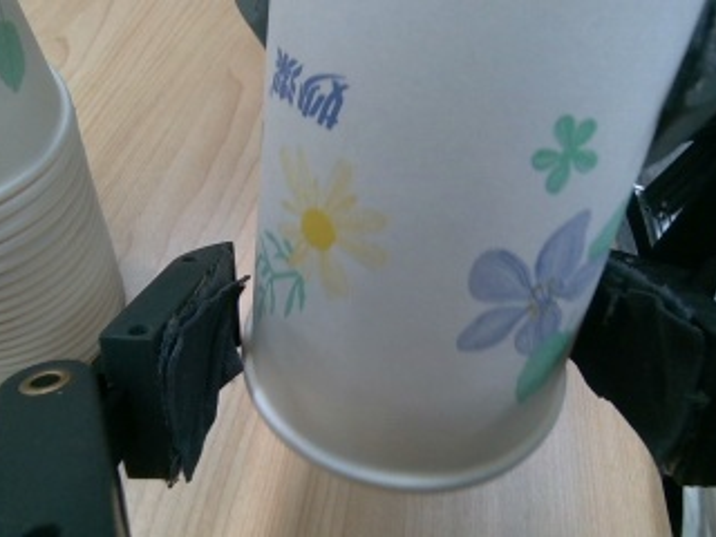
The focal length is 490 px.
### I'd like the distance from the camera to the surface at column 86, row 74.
271 mm.

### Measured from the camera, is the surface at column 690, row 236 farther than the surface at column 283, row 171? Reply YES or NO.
YES.

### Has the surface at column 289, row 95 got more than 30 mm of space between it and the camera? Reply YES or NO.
YES.

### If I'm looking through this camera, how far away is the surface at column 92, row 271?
163 mm.

